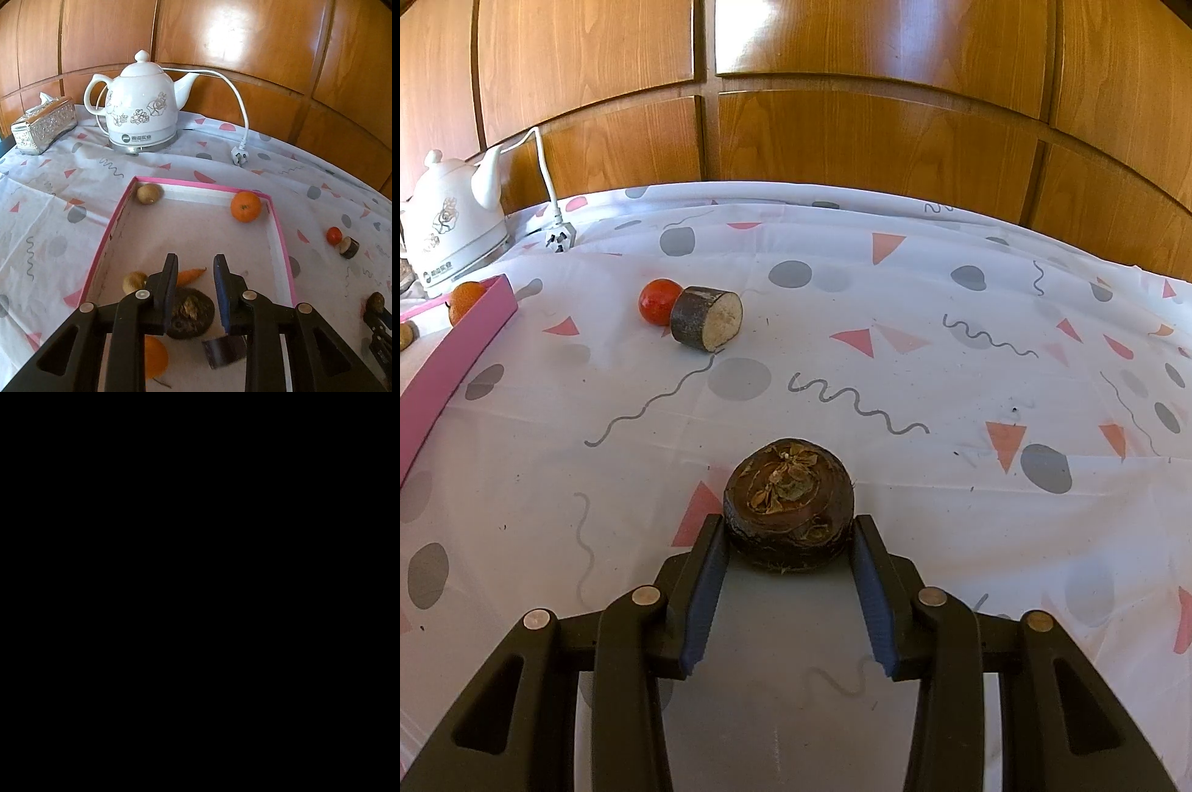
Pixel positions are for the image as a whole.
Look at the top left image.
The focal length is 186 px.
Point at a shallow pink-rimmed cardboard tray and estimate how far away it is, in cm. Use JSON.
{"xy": [282, 241], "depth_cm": 18.8}
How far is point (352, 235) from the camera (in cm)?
26.2
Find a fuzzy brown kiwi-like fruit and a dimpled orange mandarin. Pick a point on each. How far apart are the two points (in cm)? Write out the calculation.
Fuzzy brown kiwi-like fruit: pixel (148, 194), depth ≈ 22.6 cm
Dimpled orange mandarin: pixel (245, 207), depth ≈ 21.4 cm
Offset across the image ≈ 11.9 cm
Depth offset = 22.6 - 21.4 = 1.2 cm
Distance = sqrt(offset across the image^2 + depth offset^2) = sqrt(11.9^2 + 1.2^2) = 12.0 cm
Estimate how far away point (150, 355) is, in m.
0.097
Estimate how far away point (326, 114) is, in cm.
32.2
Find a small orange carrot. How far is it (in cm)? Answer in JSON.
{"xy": [191, 275], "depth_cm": 17.0}
